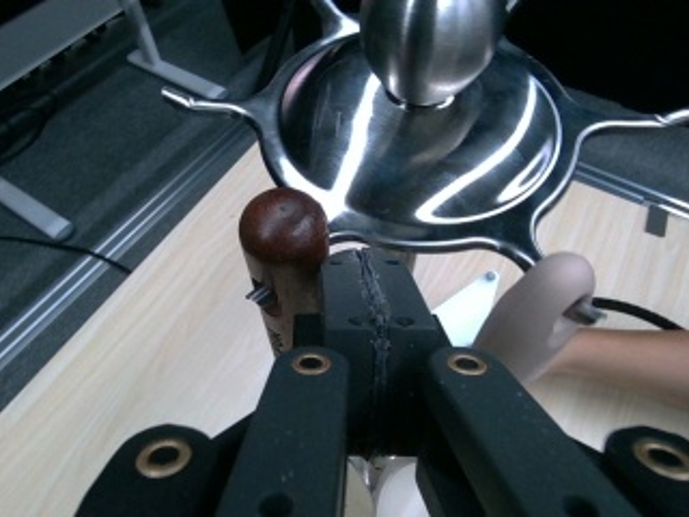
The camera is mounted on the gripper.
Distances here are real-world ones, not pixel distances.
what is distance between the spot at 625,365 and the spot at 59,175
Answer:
Roughly 5.6 feet.
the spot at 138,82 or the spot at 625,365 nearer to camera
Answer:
The spot at 625,365 is closer.
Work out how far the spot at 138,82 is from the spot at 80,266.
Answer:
It's about 2.8 feet.
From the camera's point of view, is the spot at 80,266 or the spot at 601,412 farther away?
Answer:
The spot at 80,266 is the more distant one.
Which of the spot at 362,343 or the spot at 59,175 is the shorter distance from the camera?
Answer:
The spot at 362,343 is closer.
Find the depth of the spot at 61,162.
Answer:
Estimated at 5.1 feet.
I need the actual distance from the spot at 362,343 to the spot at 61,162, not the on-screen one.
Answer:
I get 6.0 feet.
